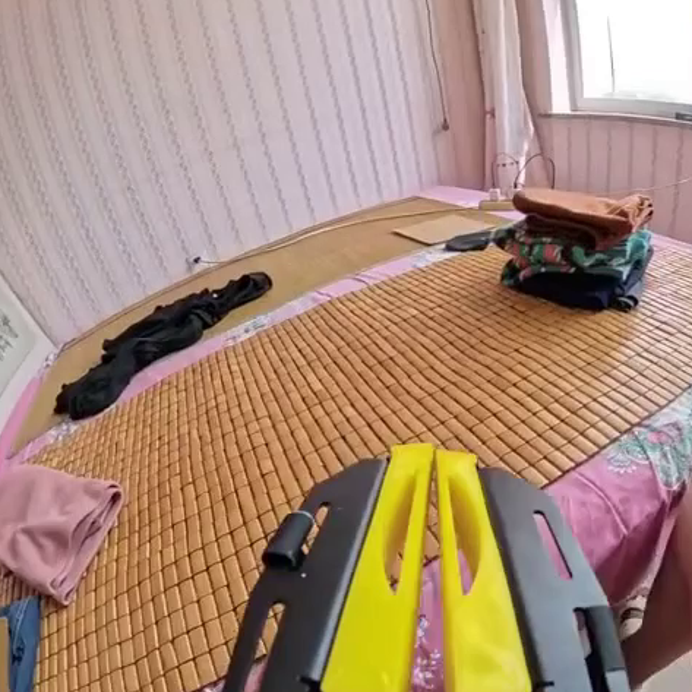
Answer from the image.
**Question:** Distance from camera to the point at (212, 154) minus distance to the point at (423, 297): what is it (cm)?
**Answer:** Approximately 80.7cm.

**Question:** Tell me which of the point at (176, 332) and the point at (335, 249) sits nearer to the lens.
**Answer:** It looks like the point at (176, 332) is nearer.

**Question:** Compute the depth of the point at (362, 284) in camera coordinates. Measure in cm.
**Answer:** Approximately 118.6cm.

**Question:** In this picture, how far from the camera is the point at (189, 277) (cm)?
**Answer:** It's 194.7cm away.

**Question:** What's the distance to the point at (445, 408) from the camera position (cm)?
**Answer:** Estimated at 62.1cm.

